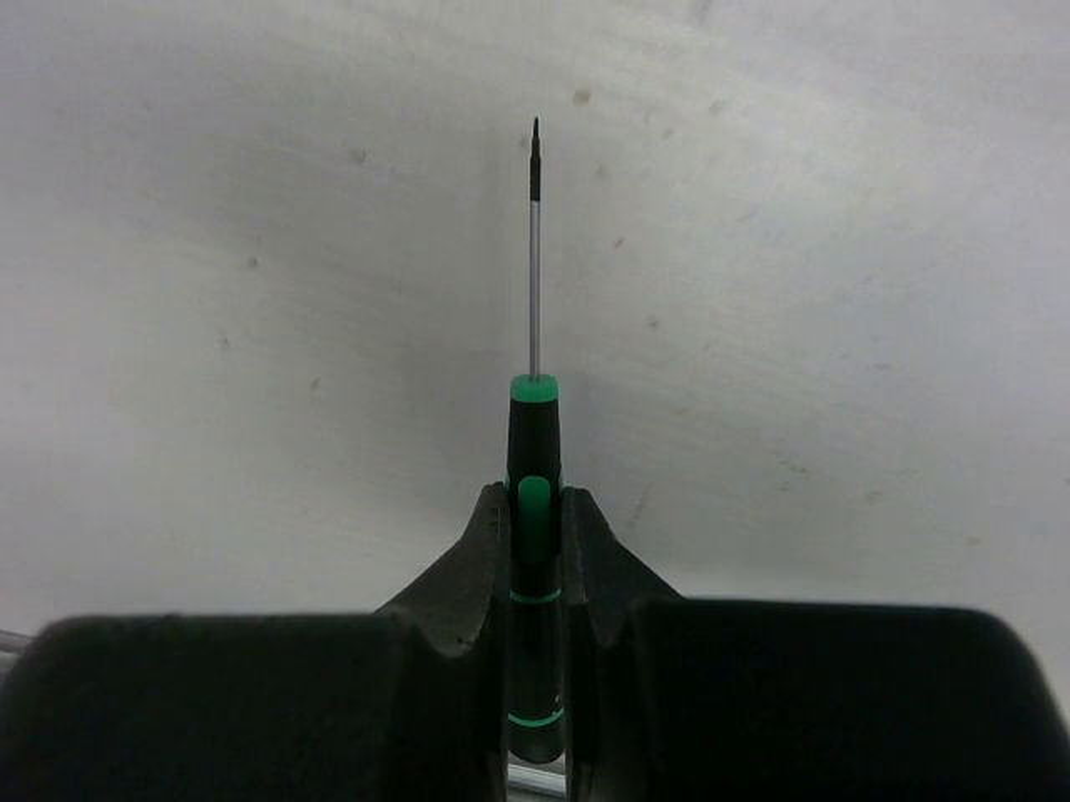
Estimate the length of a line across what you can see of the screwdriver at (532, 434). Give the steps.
True size ≈ 13.3 cm
Edges: (531, 154), (535, 762)
Size in the image = √((535 − 531)² + (762 − 154)²) = 608 px
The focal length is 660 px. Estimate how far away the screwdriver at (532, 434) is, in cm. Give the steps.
Depth = focal length × true size / size in the image = 660 × 13.3 / 608 = 14.4 cm
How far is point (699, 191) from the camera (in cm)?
14.4
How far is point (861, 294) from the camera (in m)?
0.151
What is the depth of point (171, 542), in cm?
18.1
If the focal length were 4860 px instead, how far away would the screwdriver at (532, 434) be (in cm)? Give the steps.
Depth = focal length × true size / size in the image = 4860 × 13.3 / 608 = 106.3 cm
